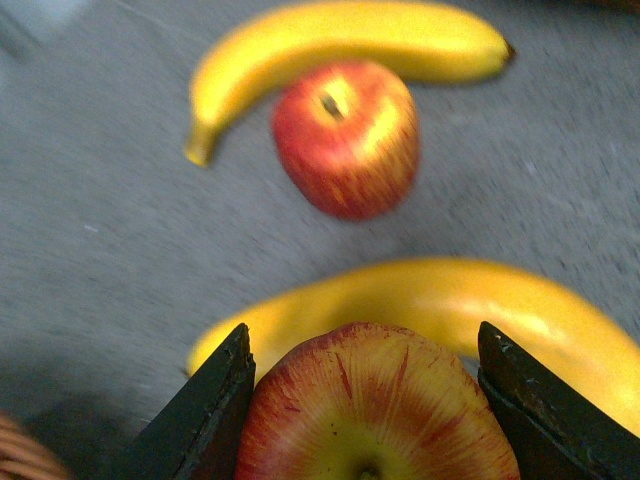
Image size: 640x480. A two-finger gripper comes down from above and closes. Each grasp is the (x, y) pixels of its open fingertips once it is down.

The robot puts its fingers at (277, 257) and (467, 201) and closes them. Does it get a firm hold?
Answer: No

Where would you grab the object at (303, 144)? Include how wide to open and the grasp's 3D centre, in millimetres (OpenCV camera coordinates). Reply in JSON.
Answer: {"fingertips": [[267, 174], [437, 124]], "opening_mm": 86, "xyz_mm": [15, -47, 196]}

